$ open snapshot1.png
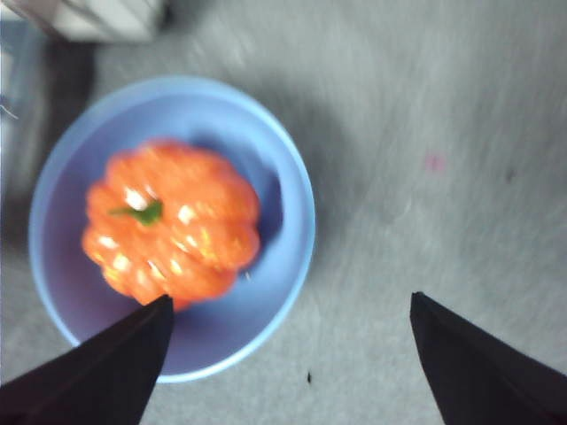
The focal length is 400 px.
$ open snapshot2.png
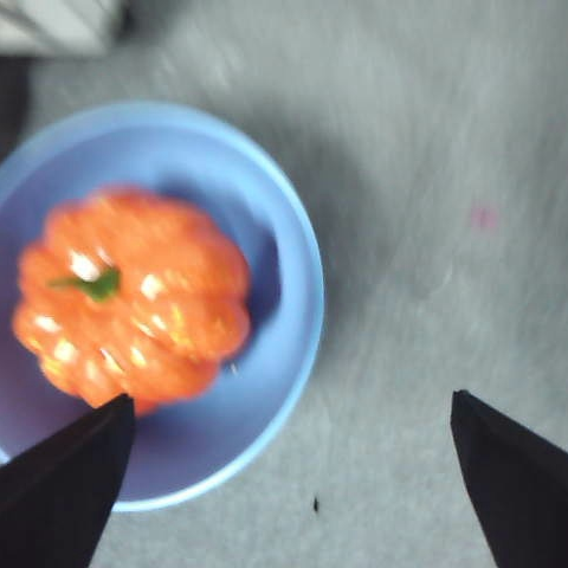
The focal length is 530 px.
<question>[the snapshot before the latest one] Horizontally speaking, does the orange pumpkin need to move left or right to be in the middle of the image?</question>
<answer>right</answer>
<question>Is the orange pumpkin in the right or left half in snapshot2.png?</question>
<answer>left</answer>
